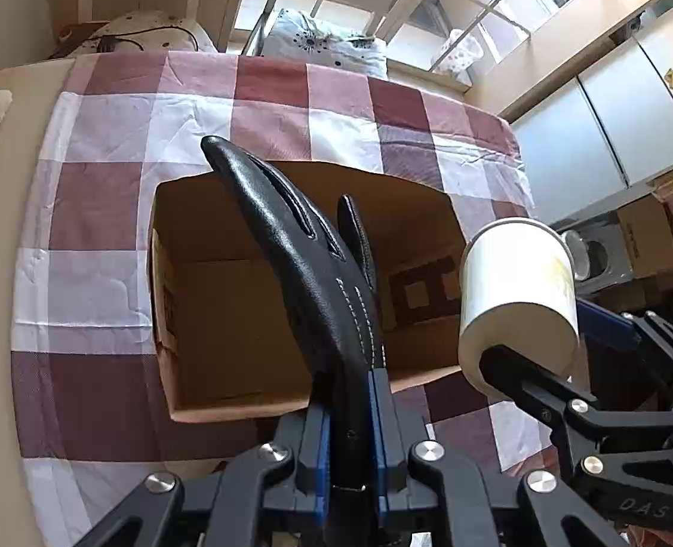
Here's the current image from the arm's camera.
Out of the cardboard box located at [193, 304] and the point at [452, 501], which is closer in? point at [452, 501]
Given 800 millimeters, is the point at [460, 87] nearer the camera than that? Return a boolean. false
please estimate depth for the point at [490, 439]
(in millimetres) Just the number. 445
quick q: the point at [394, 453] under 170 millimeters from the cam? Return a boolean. true
